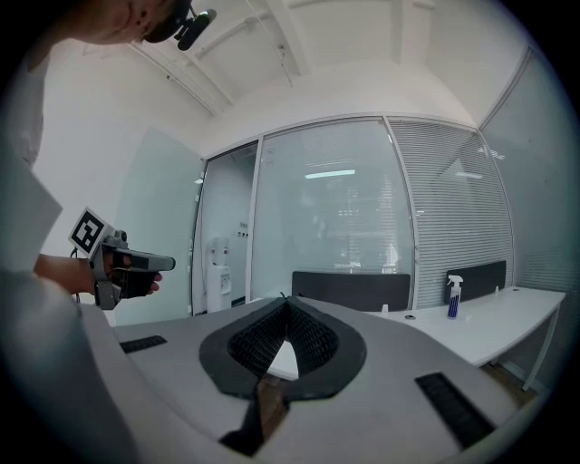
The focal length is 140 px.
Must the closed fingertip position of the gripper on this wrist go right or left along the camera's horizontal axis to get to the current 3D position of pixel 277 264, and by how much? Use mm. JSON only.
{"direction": "left", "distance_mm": 87}

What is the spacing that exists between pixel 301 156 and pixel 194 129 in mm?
1939

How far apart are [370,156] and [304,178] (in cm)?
57.2

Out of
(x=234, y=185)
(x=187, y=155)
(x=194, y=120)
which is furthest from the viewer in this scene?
(x=234, y=185)

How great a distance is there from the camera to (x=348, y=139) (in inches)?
40.10

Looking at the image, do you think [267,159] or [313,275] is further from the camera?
[267,159]

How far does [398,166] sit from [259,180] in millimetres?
1206

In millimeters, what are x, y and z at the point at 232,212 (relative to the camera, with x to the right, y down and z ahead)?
(-1100, -339, 2517)

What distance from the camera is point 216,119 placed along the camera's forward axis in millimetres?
1795

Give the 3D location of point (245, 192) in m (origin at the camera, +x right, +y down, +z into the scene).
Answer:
(-0.961, -0.813, 2.832)

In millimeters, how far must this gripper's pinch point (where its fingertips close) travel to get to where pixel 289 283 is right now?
974

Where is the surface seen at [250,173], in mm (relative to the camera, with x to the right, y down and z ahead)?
(-866, -1260, 2860)

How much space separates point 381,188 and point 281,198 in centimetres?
79.3

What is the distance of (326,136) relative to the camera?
3.584 ft

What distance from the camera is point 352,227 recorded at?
92.0 centimetres

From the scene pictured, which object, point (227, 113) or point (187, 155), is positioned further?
point (227, 113)

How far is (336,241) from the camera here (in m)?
0.945

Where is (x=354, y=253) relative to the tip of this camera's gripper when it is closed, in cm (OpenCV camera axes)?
(45.9, 10.8, 78.2)

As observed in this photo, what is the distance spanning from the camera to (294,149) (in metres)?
1.183

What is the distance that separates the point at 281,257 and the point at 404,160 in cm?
126.1

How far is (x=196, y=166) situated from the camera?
1.513 meters

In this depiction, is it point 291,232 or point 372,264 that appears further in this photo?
point 291,232

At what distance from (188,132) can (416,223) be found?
2.927 m

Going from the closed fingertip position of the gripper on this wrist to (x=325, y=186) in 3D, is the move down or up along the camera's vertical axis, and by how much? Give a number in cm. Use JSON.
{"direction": "up", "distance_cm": 39.8}

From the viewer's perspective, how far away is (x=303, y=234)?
40.84 inches

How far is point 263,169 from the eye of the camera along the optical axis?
1.261 m

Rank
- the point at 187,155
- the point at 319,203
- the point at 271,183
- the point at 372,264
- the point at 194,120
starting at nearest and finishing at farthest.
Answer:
the point at 372,264
the point at 319,203
the point at 271,183
the point at 187,155
the point at 194,120
